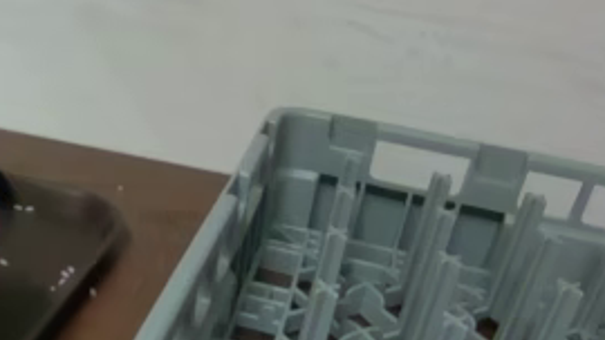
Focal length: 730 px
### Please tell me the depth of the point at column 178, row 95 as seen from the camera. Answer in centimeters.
61.4 centimeters

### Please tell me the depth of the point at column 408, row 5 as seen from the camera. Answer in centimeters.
58.0 centimeters

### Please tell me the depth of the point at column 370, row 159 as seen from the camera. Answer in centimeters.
50.7 centimeters

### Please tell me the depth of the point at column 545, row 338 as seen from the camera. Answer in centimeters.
36.4 centimeters

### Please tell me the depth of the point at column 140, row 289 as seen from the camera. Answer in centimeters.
44.3 centimeters

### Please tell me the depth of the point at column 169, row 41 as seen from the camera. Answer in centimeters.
59.9 centimeters

